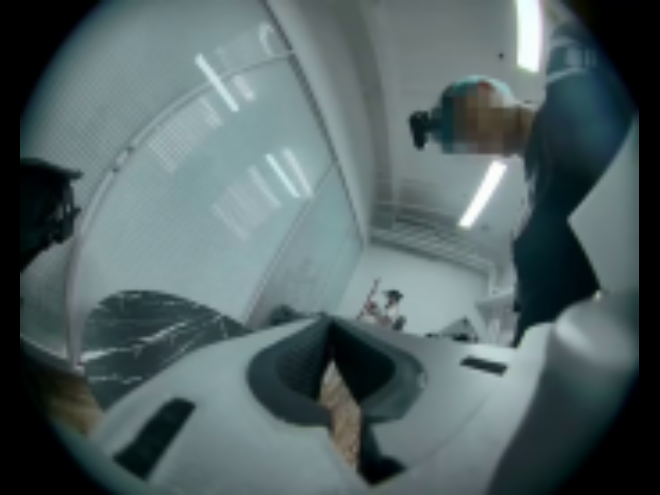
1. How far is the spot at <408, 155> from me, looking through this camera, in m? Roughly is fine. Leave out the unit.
1.9
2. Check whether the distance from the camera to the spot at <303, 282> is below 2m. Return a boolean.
true
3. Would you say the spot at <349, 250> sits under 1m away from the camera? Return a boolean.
false
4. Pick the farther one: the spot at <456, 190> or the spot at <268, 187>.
spot at <456, 190>
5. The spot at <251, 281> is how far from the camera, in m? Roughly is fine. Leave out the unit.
1.0
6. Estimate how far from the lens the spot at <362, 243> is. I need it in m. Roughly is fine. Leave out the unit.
2.8
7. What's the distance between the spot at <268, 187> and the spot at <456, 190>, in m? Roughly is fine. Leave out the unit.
2.8
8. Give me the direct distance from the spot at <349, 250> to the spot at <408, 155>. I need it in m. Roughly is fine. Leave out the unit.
1.8
